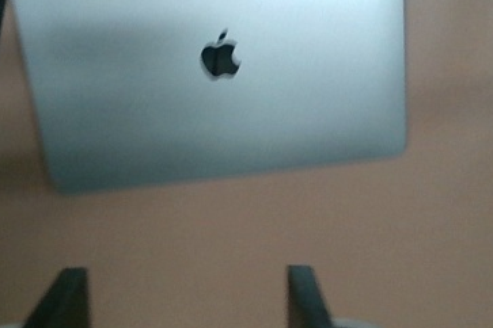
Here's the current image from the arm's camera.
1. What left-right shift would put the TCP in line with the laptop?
Looks like 0.1 inches right.
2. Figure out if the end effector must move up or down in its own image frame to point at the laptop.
It's up.
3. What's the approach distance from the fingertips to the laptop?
The laptop: 10.3 inches.
